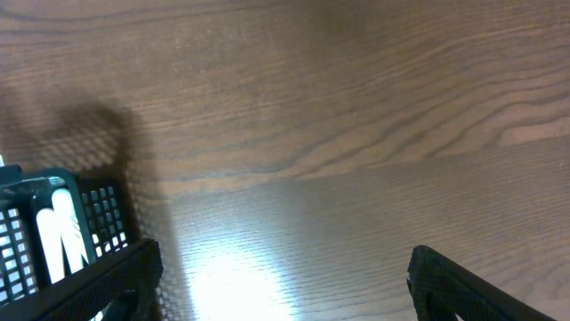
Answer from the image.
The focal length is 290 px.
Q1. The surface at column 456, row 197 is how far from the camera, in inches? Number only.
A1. 12.5

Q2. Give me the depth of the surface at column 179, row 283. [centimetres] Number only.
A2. 32.4

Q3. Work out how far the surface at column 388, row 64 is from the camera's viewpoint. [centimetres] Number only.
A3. 31.1

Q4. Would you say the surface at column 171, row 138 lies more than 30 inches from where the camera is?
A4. no

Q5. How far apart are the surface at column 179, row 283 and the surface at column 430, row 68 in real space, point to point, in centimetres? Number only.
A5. 36.5

